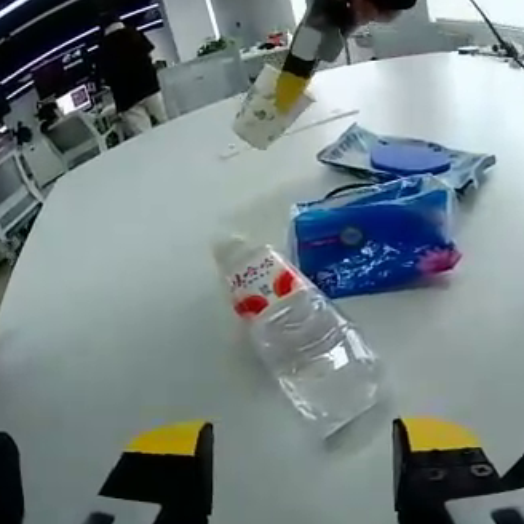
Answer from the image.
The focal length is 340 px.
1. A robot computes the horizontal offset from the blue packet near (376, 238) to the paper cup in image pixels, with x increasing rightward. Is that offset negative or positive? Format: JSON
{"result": "negative"}
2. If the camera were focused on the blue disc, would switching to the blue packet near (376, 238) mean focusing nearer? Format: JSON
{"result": "yes"}
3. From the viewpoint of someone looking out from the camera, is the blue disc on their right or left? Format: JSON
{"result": "right"}
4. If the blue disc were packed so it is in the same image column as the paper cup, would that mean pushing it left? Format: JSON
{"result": "yes"}
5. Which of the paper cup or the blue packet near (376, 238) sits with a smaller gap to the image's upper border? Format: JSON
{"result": "the paper cup"}
